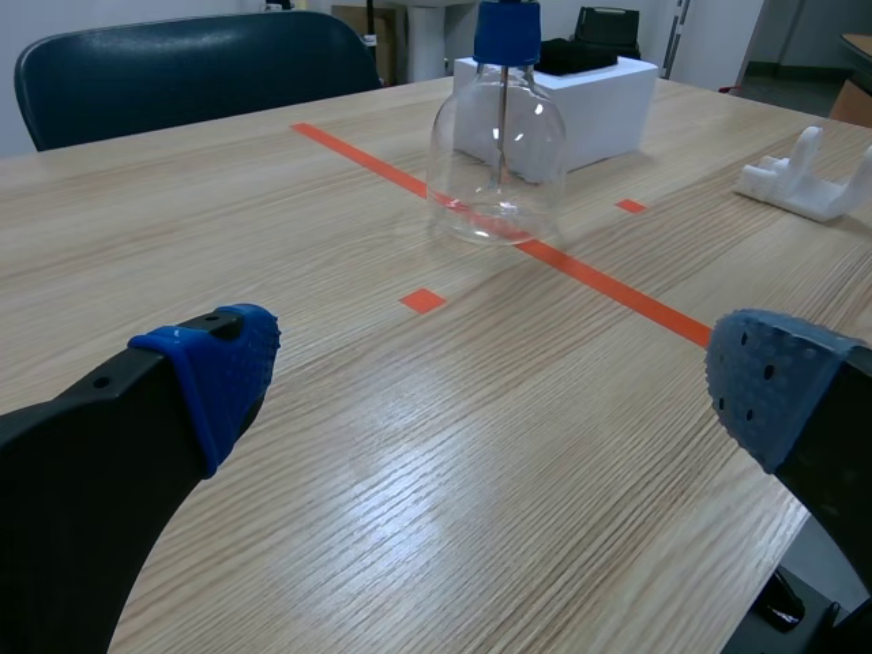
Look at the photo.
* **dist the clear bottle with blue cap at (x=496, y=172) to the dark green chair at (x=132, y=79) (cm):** 47.1
